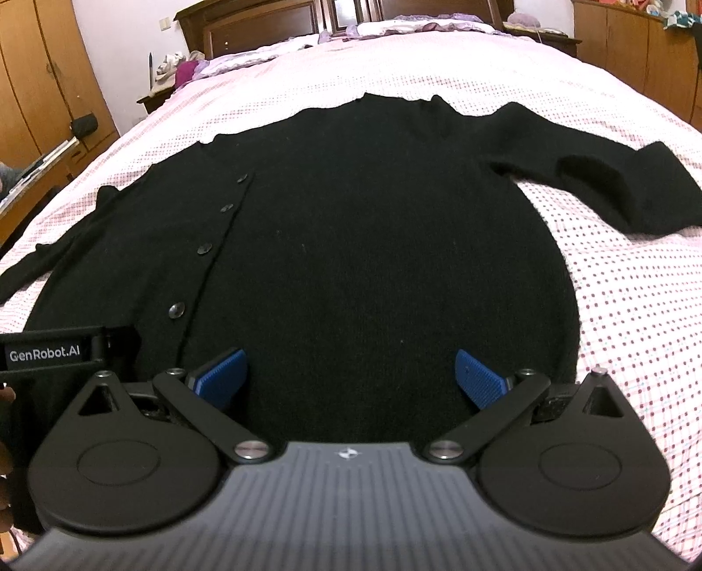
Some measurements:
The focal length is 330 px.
Measured from the camera, the surface at [460, 88] is 417 millimeters away.
In this image, the depth of the dark headboard near [263, 17] is roughly 1463 millimeters.
Relative to the camera, the surface at [395, 370] sits at a depth of 148 millimeters.
The range from the camera to the surface at [173, 299] is 203 millimeters.
